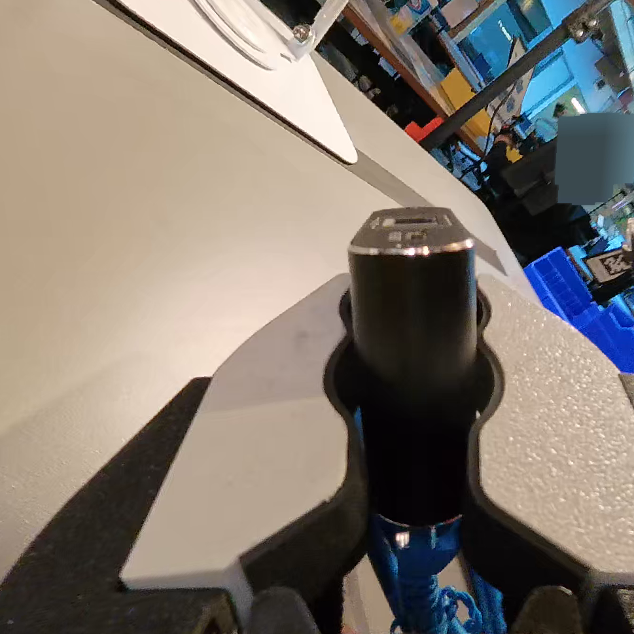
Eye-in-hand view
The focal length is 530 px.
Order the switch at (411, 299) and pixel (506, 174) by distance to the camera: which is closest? the switch at (411, 299)
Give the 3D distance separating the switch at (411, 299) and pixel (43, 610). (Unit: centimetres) 6.2 cm
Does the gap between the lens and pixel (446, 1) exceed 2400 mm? yes
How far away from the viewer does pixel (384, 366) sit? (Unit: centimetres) 9.2 cm
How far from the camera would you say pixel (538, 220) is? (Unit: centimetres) 219.6 cm
